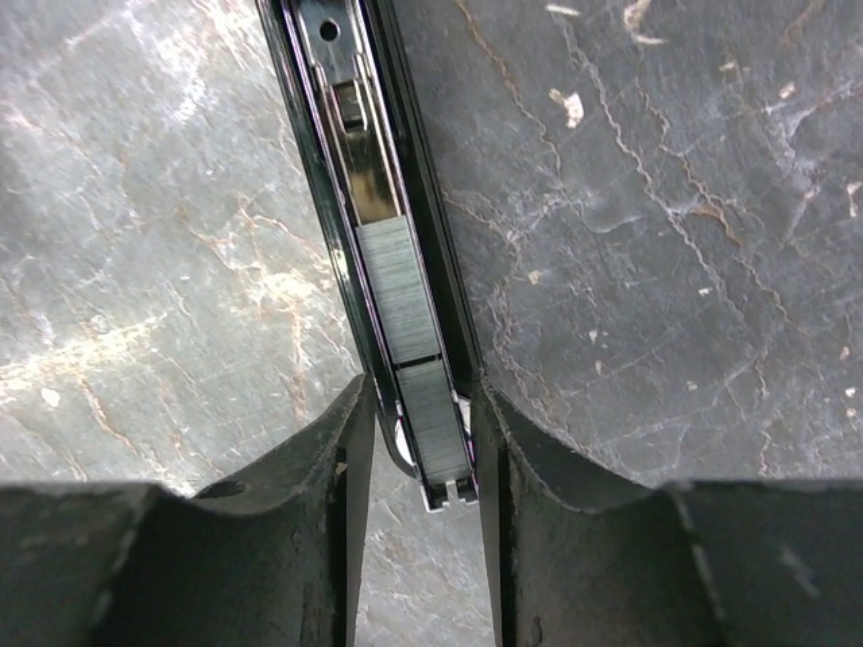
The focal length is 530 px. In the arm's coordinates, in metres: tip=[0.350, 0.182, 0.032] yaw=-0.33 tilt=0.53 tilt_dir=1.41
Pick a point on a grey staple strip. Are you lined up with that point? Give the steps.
Grey staple strip: at (426, 396)
Going straight down, the gripper lands at: (421, 387)
Gap right in the image ~ 0.001 m
Gap up in the image ~ -0.003 m
Image right, in the arm's axes = (cos(yaw), sin(yaw)) = (cos(-0.33), sin(-0.33)) = (0.946, -0.324)
Image up, in the arm's axes = (-sin(yaw), cos(yaw)) = (0.324, 0.946)
Move = gap right * image right + gap up * image up = 0.001 * (0.946, -0.324) + (-0.003) * (0.324, 0.946) = (0.000, -0.003) m
New position = tip + move = (0.350, 0.182) + (0.000, -0.003) = (0.350, 0.179) m
Distance to move = sqrt(0.000**2 + (-0.003)**2) = 0.003 m
Lined up (within 0.02 m)? 0.003 < 0.02, so yes
